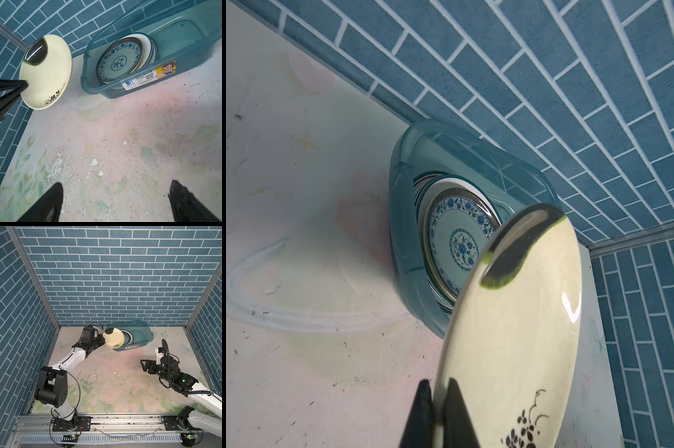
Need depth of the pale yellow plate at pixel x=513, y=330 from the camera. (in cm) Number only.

13.7

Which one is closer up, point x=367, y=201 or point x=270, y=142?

point x=270, y=142

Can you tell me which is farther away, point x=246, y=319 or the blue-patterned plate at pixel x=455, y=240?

blue-patterned plate at pixel x=455, y=240

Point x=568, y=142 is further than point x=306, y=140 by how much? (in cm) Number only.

19.3

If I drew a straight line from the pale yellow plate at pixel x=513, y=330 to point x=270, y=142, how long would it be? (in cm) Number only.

28.3

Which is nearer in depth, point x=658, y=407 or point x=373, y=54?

point x=373, y=54

